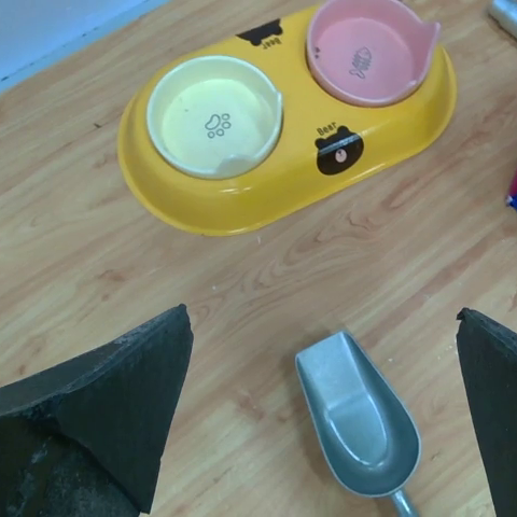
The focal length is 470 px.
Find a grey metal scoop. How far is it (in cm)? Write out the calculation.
Location: (359, 414)
Opposite edges: (322, 451), (406, 409)
Size in pixels = sqrt((406 - 322)**2 + (451 - 409)**2) = 94 px
Physical size ~ 8.1 cm
Depth = focal length * physical size / size in pixels = 470 * 8.1 / 94 = 40.5 cm
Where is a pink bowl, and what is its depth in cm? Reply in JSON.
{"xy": [364, 52], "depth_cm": 49.8}
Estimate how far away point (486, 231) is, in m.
0.488
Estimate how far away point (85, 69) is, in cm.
50.2
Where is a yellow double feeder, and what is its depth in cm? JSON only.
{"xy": [186, 200], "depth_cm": 44.5}
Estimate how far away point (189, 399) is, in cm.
42.7
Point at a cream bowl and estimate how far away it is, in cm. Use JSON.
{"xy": [213, 116], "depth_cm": 47.0}
